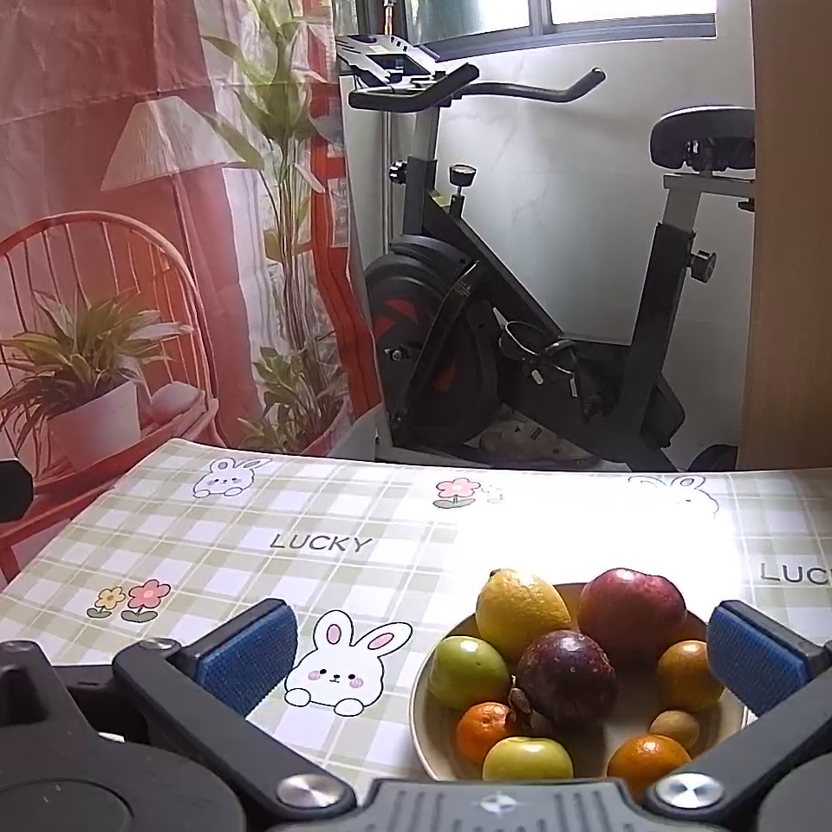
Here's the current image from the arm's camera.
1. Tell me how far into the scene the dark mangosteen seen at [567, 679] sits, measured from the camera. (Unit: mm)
318
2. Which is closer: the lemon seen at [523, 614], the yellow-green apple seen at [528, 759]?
yellow-green apple
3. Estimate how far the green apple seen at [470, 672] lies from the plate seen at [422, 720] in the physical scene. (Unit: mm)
41
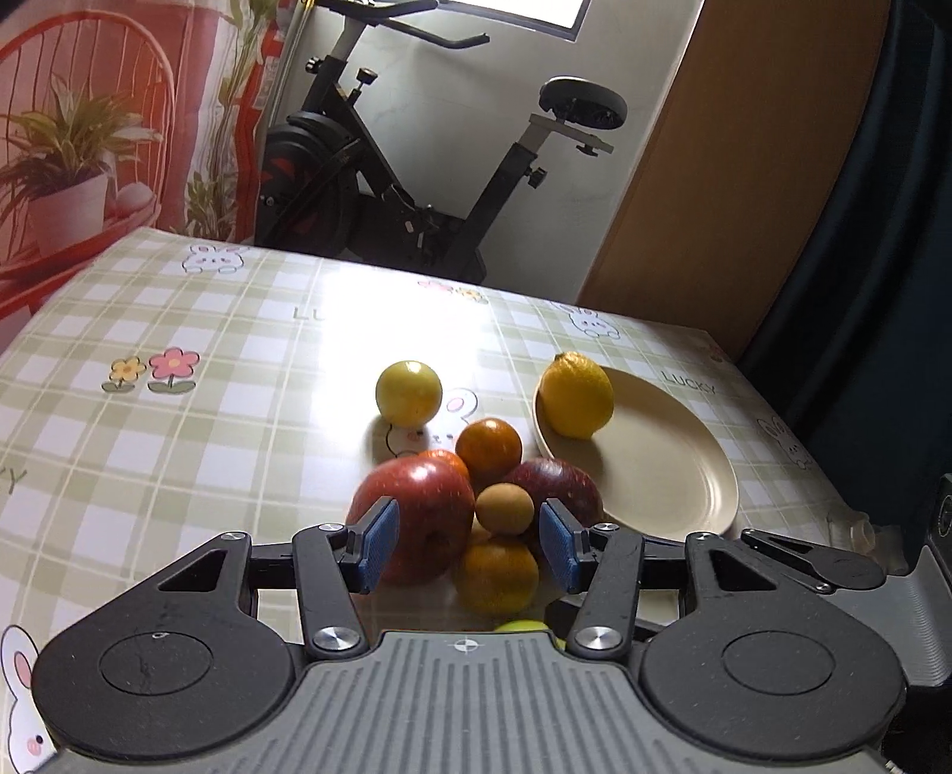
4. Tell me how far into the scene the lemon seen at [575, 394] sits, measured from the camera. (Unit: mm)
322
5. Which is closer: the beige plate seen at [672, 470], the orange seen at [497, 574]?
orange
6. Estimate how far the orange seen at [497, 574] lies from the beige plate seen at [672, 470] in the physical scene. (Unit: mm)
221
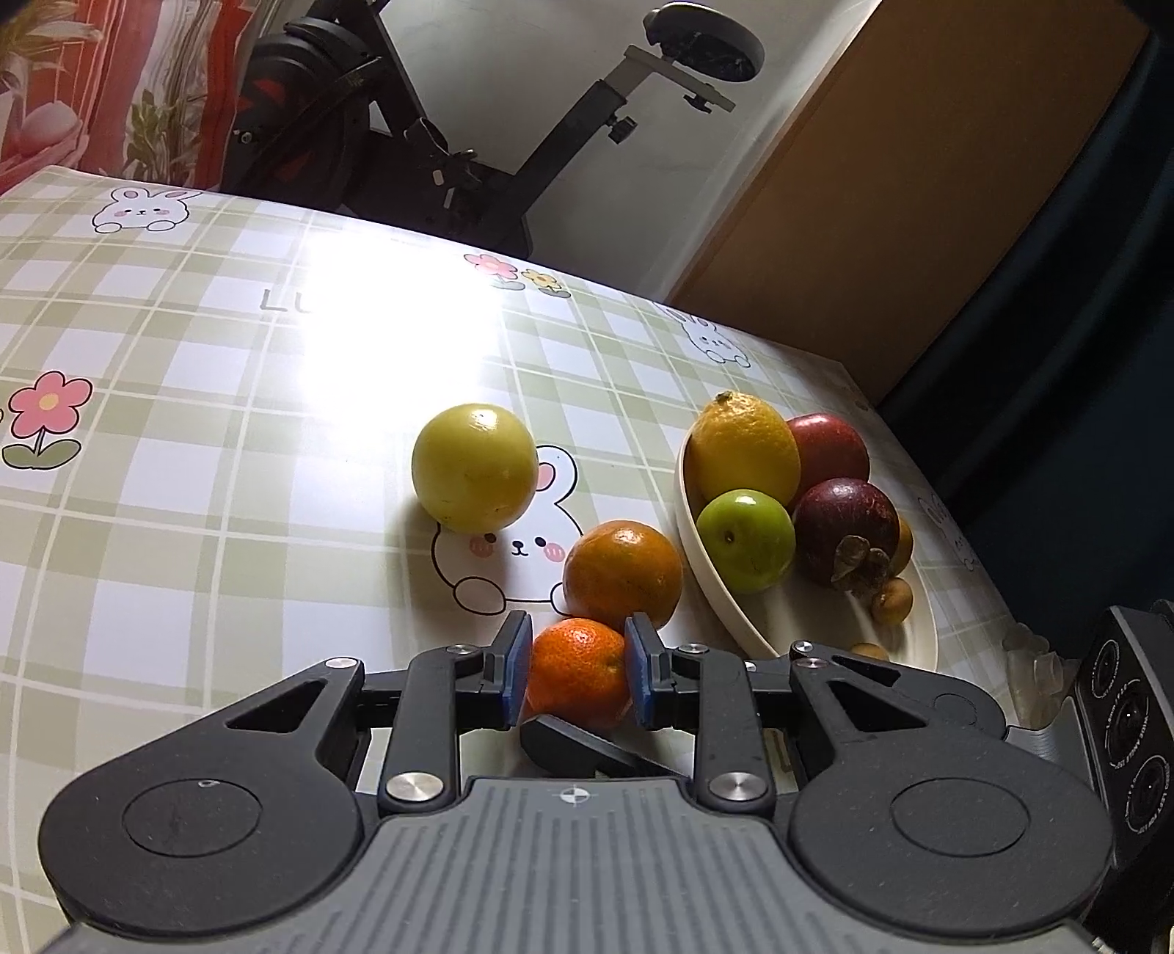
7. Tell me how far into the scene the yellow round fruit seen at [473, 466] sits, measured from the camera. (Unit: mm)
176
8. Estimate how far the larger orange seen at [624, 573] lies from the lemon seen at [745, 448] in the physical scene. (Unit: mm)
103
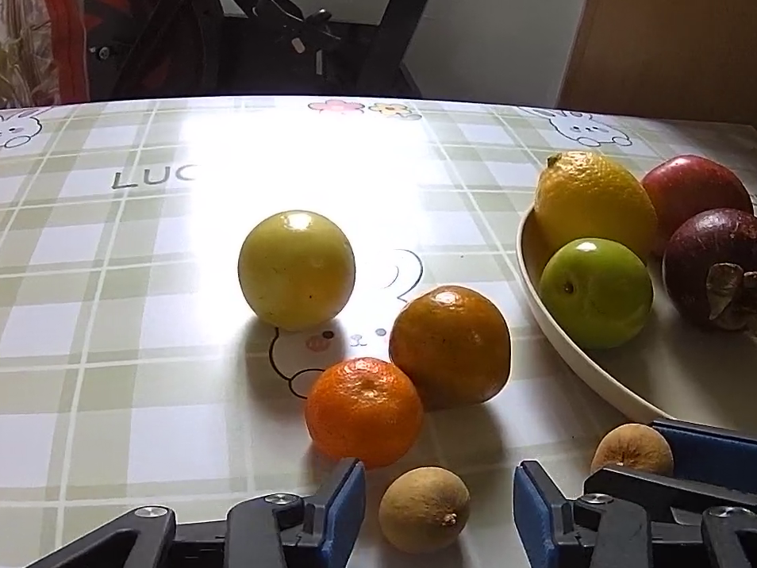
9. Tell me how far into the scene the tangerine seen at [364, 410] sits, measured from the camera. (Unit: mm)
175
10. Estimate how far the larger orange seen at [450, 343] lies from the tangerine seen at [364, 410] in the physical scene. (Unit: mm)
37
